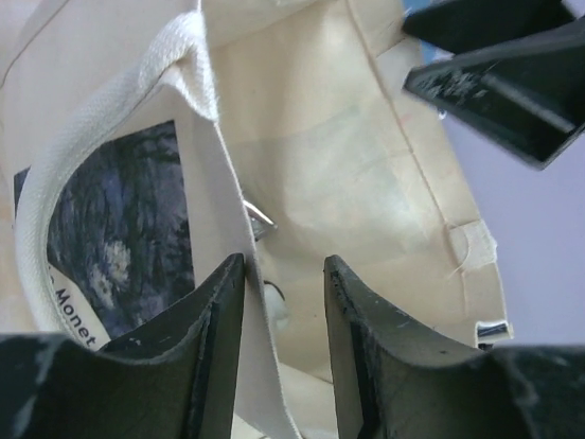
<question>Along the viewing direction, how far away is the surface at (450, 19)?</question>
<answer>254 millimetres</answer>
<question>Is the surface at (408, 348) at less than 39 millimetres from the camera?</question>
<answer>No</answer>
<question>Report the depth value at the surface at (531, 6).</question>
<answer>240 millimetres</answer>
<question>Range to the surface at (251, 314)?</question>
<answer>149 millimetres</answer>
